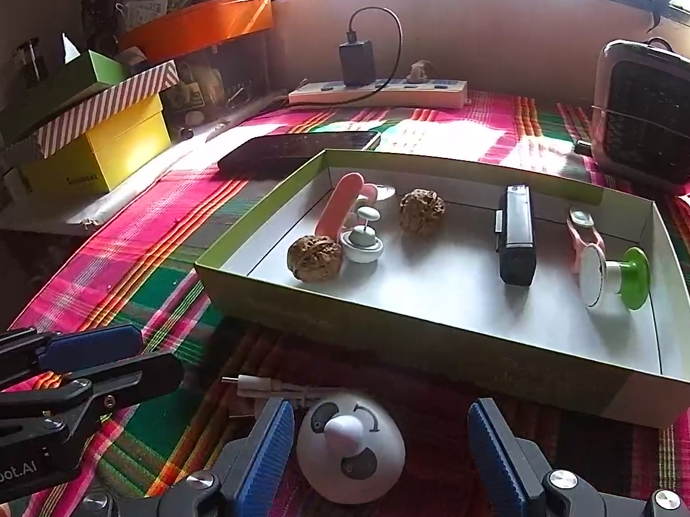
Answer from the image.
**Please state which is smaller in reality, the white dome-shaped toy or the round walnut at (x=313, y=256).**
the round walnut

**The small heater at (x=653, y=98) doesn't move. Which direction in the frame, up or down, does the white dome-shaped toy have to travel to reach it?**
up

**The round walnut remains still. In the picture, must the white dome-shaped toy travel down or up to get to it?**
up

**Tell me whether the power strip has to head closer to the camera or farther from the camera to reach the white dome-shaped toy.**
closer

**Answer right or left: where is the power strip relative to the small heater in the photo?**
left

